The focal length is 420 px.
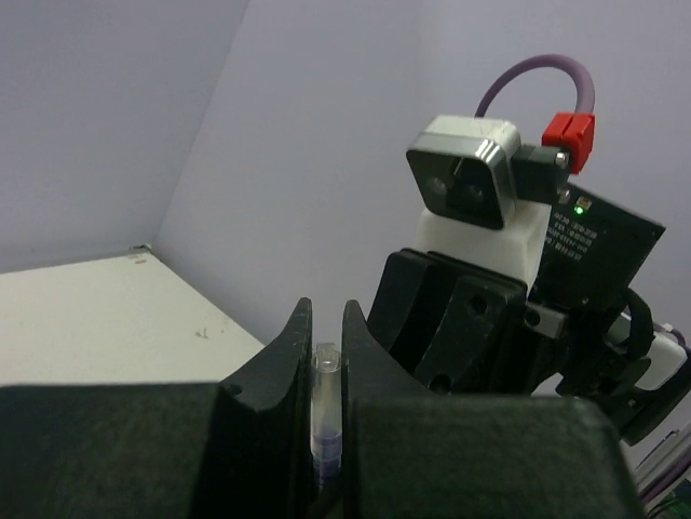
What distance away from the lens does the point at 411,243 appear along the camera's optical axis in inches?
29.98

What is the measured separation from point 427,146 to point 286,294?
0.737 meters

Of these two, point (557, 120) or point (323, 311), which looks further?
point (323, 311)

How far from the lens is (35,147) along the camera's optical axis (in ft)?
2.036

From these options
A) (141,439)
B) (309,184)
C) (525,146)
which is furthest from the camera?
(309,184)

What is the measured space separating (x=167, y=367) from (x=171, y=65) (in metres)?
0.515

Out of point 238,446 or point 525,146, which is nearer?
point 238,446

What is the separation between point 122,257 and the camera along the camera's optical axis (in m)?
0.811

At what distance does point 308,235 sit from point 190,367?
328 millimetres

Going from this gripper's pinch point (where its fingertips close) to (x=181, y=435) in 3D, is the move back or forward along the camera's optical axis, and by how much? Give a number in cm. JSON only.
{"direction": "back", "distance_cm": 11.1}

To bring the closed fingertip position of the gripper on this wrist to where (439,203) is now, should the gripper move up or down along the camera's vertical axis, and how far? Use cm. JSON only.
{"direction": "up", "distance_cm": 4.9}

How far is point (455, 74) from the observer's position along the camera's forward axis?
0.695 metres

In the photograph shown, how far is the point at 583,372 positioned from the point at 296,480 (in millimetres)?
218

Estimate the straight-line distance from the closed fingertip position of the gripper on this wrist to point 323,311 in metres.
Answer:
0.703

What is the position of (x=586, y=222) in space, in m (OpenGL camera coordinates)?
(0.115, 0.020, -0.206)

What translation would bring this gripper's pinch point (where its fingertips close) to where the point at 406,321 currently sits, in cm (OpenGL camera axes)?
(3.0, 0.1, -2.2)

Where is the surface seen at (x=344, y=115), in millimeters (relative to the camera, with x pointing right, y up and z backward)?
(-13, 273, -779)

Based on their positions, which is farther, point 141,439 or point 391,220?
point 391,220

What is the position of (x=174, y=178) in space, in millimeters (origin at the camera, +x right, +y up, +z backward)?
(-386, 181, -909)

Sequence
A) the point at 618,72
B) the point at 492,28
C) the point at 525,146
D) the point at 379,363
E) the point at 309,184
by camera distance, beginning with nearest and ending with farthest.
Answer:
the point at 379,363 < the point at 525,146 < the point at 618,72 < the point at 492,28 < the point at 309,184

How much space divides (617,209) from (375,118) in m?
0.611

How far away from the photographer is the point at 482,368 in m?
0.160

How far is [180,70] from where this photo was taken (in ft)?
2.484

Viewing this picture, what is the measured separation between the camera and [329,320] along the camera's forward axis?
0.843 metres

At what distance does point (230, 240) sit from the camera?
0.910 metres

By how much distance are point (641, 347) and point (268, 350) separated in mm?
232

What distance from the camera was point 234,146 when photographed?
0.878 metres
